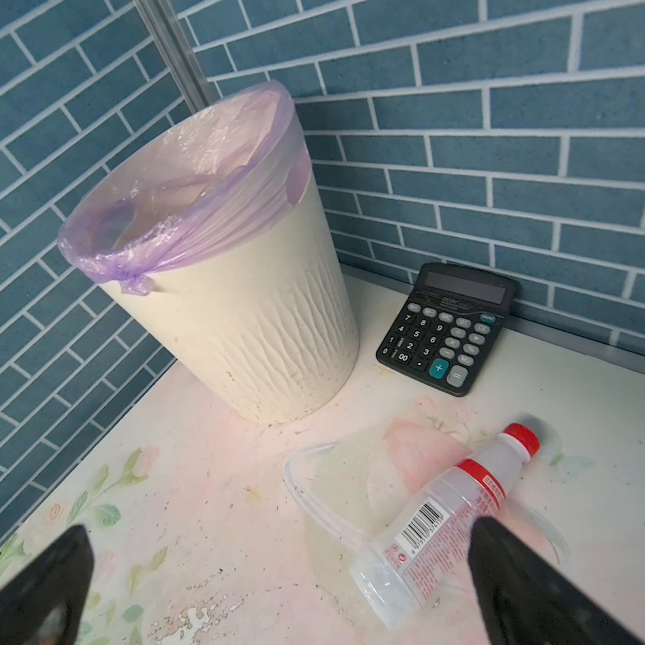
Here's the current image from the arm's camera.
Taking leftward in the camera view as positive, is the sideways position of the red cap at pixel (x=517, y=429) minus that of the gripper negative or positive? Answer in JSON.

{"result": "negative"}

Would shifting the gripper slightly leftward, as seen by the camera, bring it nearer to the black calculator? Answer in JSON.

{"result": "no"}

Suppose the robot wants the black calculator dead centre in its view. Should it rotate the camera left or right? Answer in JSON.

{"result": "right"}

